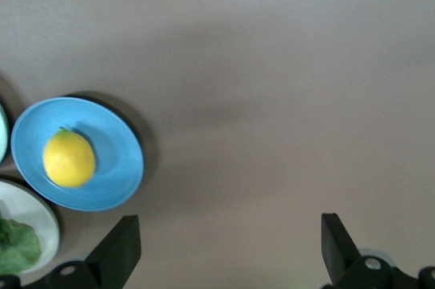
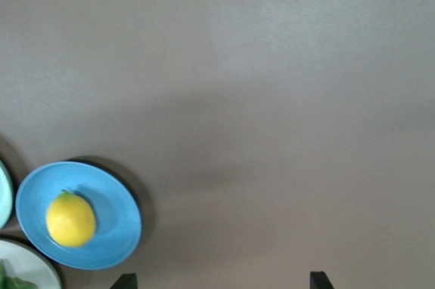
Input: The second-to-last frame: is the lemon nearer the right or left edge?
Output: left
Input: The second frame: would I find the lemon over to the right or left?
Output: left
